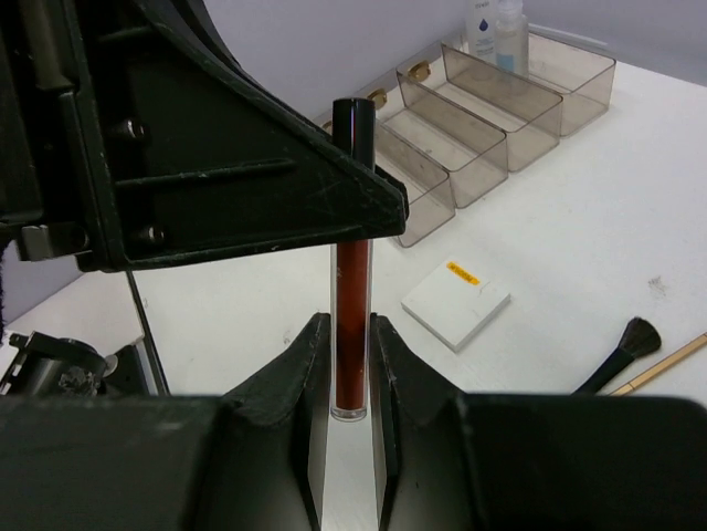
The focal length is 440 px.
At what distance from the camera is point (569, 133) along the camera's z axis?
515 mm

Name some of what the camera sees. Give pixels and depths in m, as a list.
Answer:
- red lip tube [352,266]: 0.137 m
- organizer tray [486,123]: 0.488 m

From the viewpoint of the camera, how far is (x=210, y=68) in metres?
0.115

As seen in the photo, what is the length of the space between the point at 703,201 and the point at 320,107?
0.507 metres

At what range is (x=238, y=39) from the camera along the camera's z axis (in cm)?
56.6

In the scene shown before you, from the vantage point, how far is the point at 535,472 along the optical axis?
0.098 ft

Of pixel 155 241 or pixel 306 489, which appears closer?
pixel 306 489

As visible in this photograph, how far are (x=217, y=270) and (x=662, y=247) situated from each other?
49.2 centimetres

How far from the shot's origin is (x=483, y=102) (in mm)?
600

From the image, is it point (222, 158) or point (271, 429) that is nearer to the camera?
point (271, 429)

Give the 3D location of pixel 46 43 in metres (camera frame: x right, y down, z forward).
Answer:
(-0.077, -0.056, 0.110)

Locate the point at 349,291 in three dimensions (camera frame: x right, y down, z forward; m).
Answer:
(0.000, 0.009, 0.138)

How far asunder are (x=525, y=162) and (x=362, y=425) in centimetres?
34.5

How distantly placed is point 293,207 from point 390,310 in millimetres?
334

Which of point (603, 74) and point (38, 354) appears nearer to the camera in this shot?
point (38, 354)

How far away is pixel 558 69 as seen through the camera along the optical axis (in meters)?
0.552

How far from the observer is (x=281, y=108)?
4.74 inches

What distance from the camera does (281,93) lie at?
638 mm
